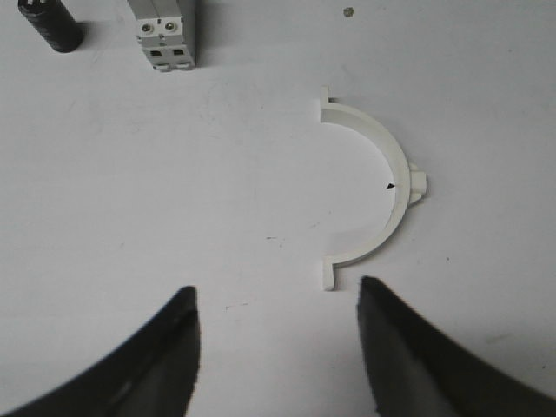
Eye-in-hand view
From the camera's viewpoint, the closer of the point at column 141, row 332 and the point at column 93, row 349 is the point at column 141, row 332.
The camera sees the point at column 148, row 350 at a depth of 3.2 inches.
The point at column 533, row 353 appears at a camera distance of 10.9 inches.
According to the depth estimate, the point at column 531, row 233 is 11.9 inches from the camera.
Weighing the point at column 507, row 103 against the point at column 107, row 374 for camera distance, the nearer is the point at column 107, row 374.
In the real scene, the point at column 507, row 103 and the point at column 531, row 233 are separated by 4.1 inches, point to point.
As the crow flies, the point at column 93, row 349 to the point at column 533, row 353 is 11.4 inches.
